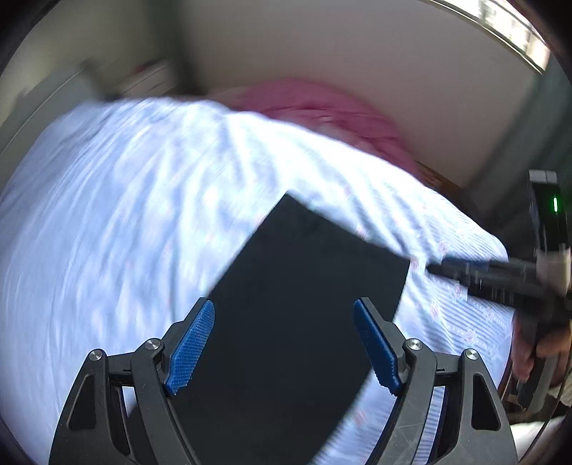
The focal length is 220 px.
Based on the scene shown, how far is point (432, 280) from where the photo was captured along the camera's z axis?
0.799 ft

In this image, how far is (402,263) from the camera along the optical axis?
0.256 metres

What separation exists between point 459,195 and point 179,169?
1307mm

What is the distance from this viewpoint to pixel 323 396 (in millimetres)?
187

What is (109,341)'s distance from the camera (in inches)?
8.13

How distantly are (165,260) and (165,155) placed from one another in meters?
0.227

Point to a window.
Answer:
(507, 28)

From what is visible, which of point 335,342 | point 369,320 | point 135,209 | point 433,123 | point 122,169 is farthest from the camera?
point 433,123

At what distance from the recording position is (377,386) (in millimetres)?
190

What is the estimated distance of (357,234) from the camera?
0.904ft

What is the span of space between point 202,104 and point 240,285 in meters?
0.487

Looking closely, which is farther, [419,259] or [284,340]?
[419,259]

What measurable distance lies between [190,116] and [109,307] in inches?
17.36

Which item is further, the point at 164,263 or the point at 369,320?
the point at 164,263

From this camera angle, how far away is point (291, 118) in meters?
0.877

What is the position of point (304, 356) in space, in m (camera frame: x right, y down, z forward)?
(0.022, 0.120, 0.208)

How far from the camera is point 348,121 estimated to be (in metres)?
0.852

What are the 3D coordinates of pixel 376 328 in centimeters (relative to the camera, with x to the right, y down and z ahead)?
(4.0, 3.7, 8.4)
